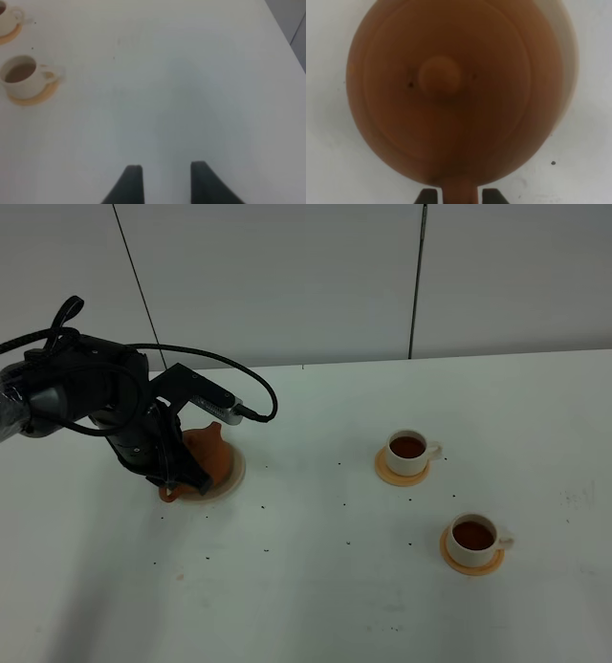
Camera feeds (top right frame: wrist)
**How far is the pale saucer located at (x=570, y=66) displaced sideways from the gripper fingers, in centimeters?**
Right 5.9 cm

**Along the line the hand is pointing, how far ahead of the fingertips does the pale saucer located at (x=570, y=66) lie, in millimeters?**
38 mm

